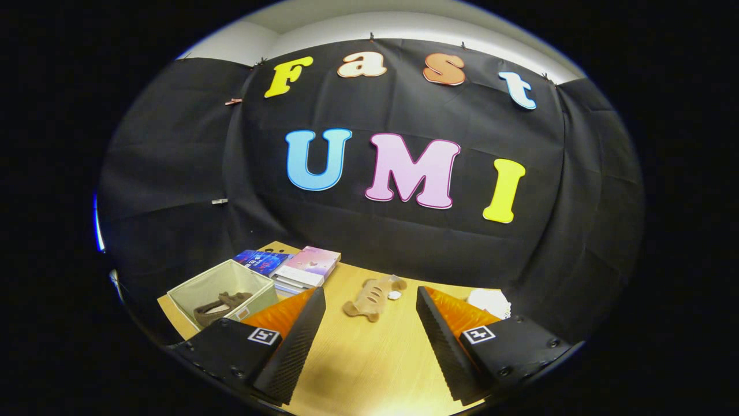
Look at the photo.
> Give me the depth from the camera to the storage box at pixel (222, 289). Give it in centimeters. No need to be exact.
It's 39 cm away.
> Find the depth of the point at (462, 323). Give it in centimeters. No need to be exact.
About 8 cm.
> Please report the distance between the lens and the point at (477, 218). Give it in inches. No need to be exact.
That's 27 in.
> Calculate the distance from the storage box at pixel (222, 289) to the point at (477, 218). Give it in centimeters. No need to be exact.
Around 96 cm.
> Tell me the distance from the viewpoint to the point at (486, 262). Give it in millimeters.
728 mm.
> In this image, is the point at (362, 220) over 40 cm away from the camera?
Yep.
